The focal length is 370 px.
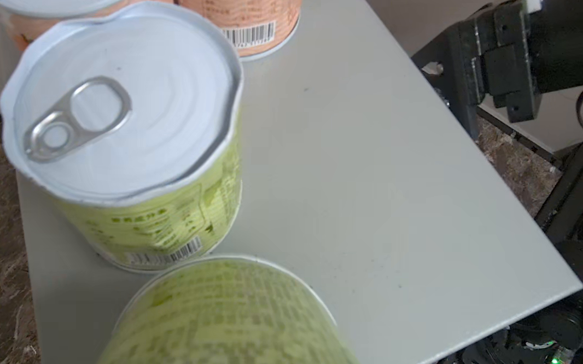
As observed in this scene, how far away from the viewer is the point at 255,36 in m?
0.19

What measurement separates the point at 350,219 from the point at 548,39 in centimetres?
18.1

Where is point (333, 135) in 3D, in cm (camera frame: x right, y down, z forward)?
(1.9, -2.1, 18.6)

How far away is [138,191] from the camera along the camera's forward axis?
9.5cm

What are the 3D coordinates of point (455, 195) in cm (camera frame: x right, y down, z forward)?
(7.1, 0.6, 17.9)

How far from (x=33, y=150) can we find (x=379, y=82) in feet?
0.55

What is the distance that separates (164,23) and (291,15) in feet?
0.31

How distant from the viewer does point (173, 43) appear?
0.397ft

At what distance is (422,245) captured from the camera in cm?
16.6

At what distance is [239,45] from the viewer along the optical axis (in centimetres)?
19.3

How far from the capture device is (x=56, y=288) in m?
0.13

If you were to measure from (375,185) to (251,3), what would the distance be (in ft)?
0.32

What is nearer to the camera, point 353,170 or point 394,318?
point 394,318

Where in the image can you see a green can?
(220, 321)

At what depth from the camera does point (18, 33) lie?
0.418ft

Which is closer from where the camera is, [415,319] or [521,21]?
[415,319]

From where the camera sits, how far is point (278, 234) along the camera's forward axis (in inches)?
6.26

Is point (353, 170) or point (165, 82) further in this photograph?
point (353, 170)
